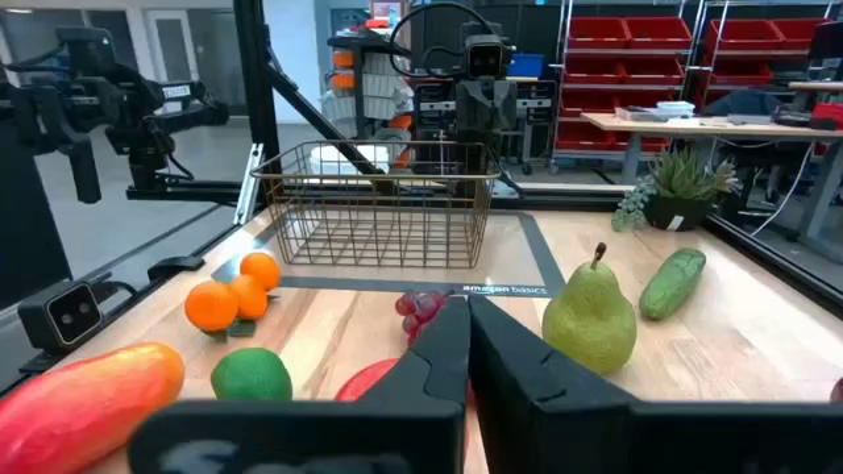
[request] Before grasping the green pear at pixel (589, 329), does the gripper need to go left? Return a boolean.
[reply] False
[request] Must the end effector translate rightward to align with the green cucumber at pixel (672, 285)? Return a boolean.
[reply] True
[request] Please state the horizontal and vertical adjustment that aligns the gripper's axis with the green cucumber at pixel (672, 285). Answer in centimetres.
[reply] 24.2 centimetres to the right and 13.8 centimetres down
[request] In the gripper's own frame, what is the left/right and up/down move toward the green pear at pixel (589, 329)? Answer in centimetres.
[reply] 11.5 centimetres to the right and 12.1 centimetres down
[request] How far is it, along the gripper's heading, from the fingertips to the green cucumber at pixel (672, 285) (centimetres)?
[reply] 28.9 centimetres
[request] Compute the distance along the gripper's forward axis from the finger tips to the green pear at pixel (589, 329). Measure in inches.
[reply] 7.1 inches
